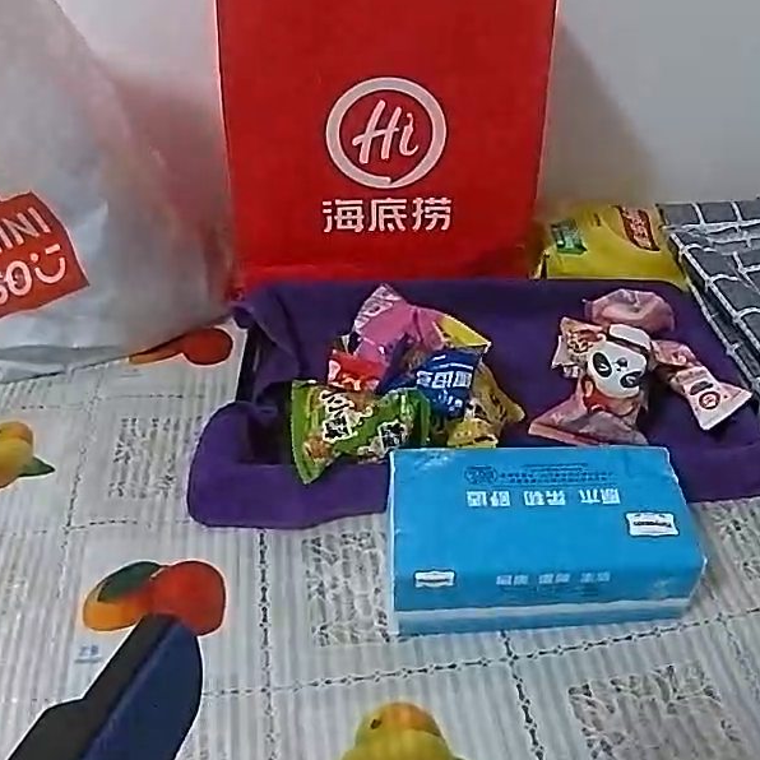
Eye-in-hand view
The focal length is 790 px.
### If you kept only the pixel columns with index above width / 2, would the part of the purple cloth at (244,483) still be visible?
no

### If you counted objects on each side of the photo's vertical midline, which side's count, right or left, would leave out the purple cloth at (244,483)?
right

### Would a gripper entering from the left border of the photo reach the blue tissue pack sooner than one entering from the right border?
no

